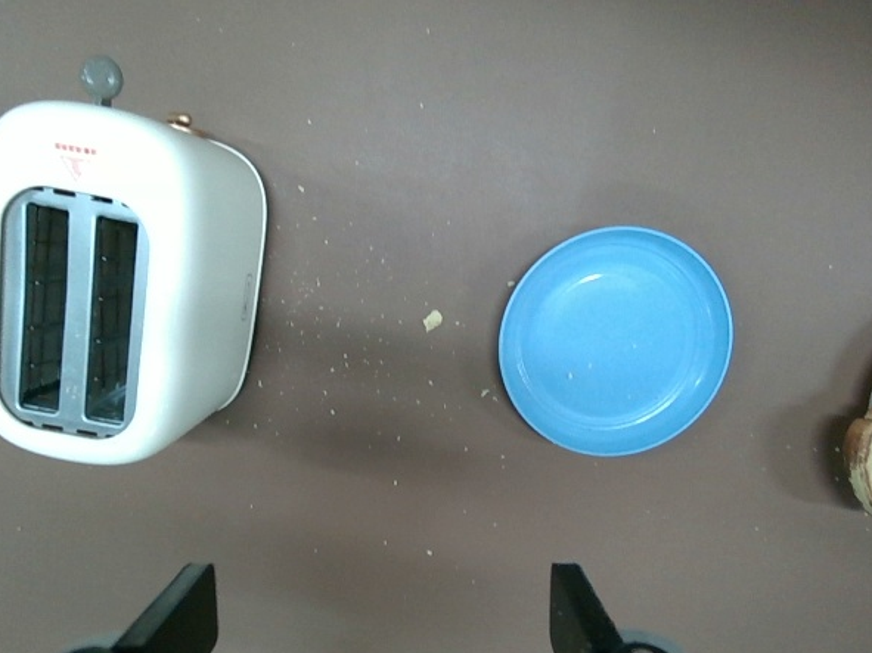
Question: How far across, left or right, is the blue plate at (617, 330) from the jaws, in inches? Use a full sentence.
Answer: The horizontal offset in the image from the tool tip to the blue plate at (617, 330) is 7.1 inches right.

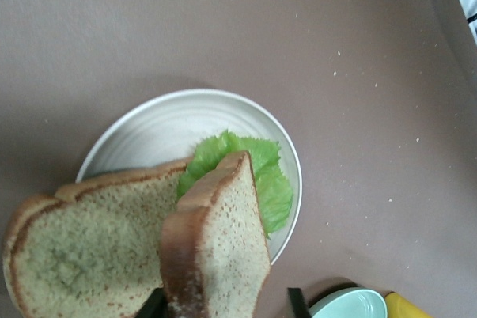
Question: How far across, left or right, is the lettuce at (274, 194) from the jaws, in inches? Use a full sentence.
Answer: The horizontal offset in the image from the tool tip to the lettuce at (274, 194) is 1.4 inches right.

